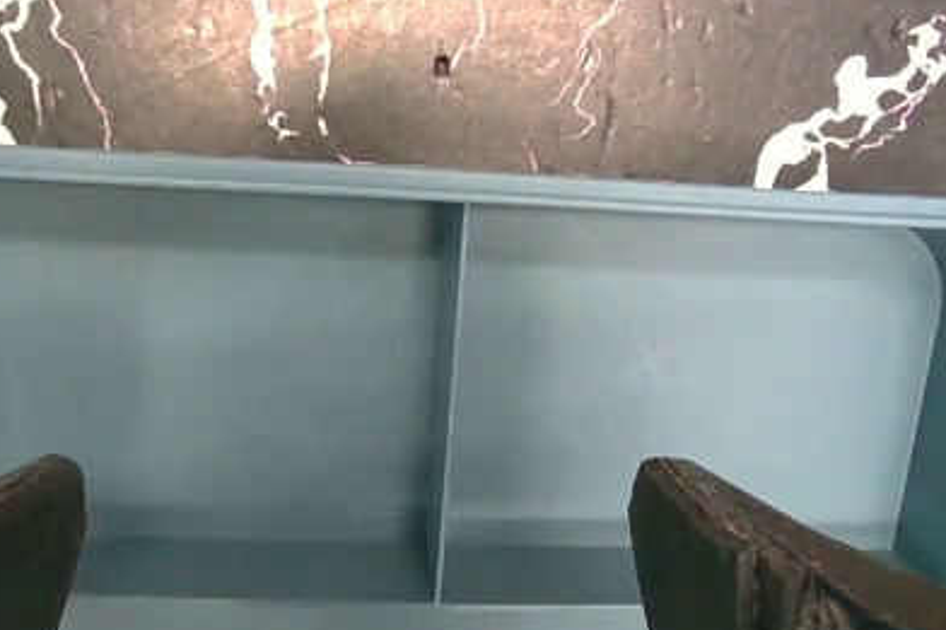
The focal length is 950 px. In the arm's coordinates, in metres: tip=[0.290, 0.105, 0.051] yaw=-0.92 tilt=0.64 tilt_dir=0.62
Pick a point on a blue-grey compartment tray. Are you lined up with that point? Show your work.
Blue-grey compartment tray: pixel (360, 404)
Going straight down, the gripper lands at: (355, 402)
Offset right in the image: about 0.001 m
Offset up in the image: about 0.000 m
Image right, in the arm's axes = (cos(yaw), sin(yaw)) = (cos(-0.92), sin(-0.92)) = (0.606, -0.796)
Image up, in the arm's axes = (-sin(yaw), cos(yaw)) = (0.796, 0.606)
Move = offset right * image right + offset up * image up = 0.001 * (0.606, -0.796) + 0.000 * (0.796, 0.606) = (0.001, -0.001) m
Goal = tip + move = (0.290, 0.105) + (0.001, -0.001) = (0.291, 0.104) m
Distance to move = sqrt(0.001^2 + (-0.001)^2) = 0.001 m
Lined up (within 0.02 m)? 0.001 < 0.02, so yes
